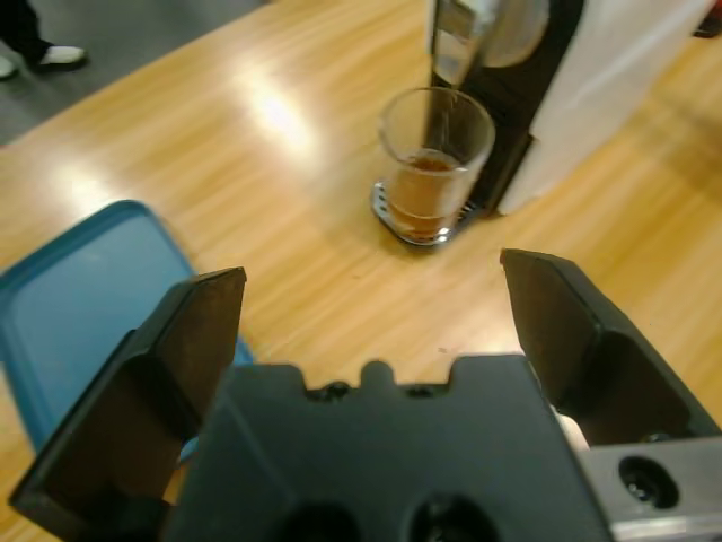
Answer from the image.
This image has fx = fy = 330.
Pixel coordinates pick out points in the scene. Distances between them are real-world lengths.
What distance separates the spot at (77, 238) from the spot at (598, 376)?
Approximately 16 inches.
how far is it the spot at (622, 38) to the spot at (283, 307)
Approximately 11 inches.
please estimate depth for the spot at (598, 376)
Approximately 3 inches.
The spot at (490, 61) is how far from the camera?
Approximately 7 inches.
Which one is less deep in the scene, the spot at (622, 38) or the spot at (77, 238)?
The spot at (622, 38).
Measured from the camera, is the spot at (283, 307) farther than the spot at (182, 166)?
No.
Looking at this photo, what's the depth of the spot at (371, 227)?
Approximately 12 inches.
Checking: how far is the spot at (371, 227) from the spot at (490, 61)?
Approximately 6 inches.
